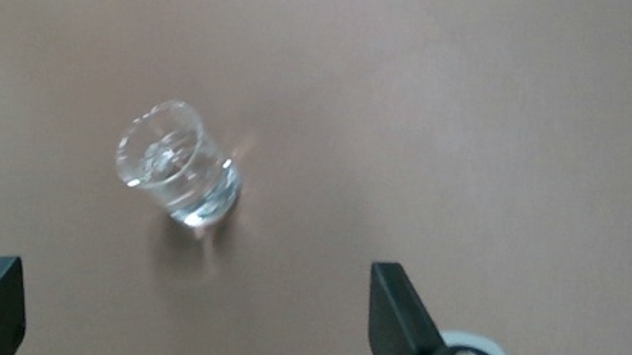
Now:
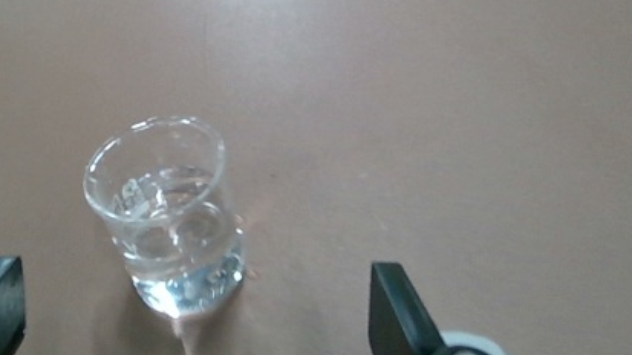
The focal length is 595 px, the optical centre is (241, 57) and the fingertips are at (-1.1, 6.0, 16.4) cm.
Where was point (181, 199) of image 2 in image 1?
[184, 153]
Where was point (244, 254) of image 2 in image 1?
[238, 177]
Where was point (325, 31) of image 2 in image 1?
out of view
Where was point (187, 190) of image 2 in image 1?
[189, 144]
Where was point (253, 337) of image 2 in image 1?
[249, 234]
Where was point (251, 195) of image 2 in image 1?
[241, 131]
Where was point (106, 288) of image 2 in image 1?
[152, 210]
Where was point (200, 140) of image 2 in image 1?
[187, 114]
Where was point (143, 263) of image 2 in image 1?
[165, 201]
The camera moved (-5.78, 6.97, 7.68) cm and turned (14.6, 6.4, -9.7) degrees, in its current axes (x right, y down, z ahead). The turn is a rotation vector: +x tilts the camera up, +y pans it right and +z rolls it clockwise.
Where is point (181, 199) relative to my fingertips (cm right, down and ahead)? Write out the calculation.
Match in image 1: (184, 153)
Lens distortion: small
With the camera's turn undone = (184, 153) rotated by (-14.6, -6.4, 9.7) degrees = (78, 304)
Parallax in y = 304 − 199 = 105 px
Pixels from centre = 304 − 57 = 247 px
Depth = (focal length × move down − pixels from centre × move ahead) ÷ parallax = (595 × 6.97 − 247 × 7.68) ÷ 105 = (4147.15 − 1896.96) ÷ 105 = 2250.19 ÷ 105 = 21.4 cm
Right of the camera = (x − centre x) × depth ÷ focal length = (181 − 241) × 21.4 ÷ 595 = -2.2 cm
Down from the camera = (y − centre y) × depth ÷ focal length = (199 − 57) × 21.4 ÷ 595 = 5.1 cm
Offset = (right, down, depth) − fingertips = (-2.2, 5.1, 21.4) − (-1.1, 6.0, 16.4) = (-1.1, -0.9, 5.0) cm
Between the fingers? no
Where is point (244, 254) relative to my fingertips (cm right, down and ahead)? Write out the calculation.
Match in image 1: (238, 177)
Lens distortion: small
With the camera's turn undone = (238, 177) rotated by (-14.6, -6.4, 9.7) degrees = (132, 340)
Parallax in x = 132 − 244 = -112 px
Pixels from centre = 132 − 241 = -109 px
Depth = (focal length × move right − pixels from centre × move ahead) ÷ parallax = (595 × (-5.78) − (-109) × 7.68) ÷ (-112) = (-3439.1 − (-837.12)) ÷ (-112) = -2601.98 ÷ (-112) = 23.2 cm
Right of the camera = (x − centre x) × depth ÷ focal length = (244 − 241) × 23.2 ÷ 595 = 0.1 cm
Down from the camera = (y − centre y) × depth ÷ focal length = (254 − 57) × 23.2 ÷ 595 = 7.7 cm
Offset = (right, down, depth) − fingertips = (0.1, 7.7, 23.2) − (-1.1, 6.0, 16.4) = (1.2, 1.7, 6.8) cm
Between the fingers? no
